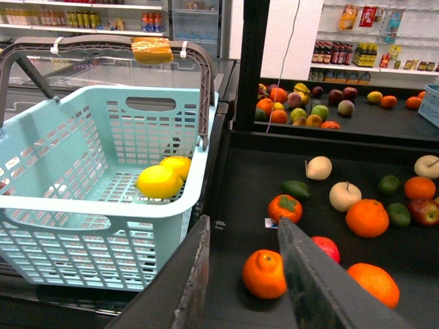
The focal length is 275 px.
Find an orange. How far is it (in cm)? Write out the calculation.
Position in the image: (265, 274)
Edges: (259, 249), (267, 298)
Apparent size = √((267 - 259)² + (298 - 249)²) = 50 px
Actual size ≈ 9.1 cm
Depth = focal length × actual size / apparent size = 275 × 9.1 / 50 = 50.0 cm
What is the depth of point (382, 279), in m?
0.505
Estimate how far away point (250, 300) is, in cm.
53.5
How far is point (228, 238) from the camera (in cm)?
67.1
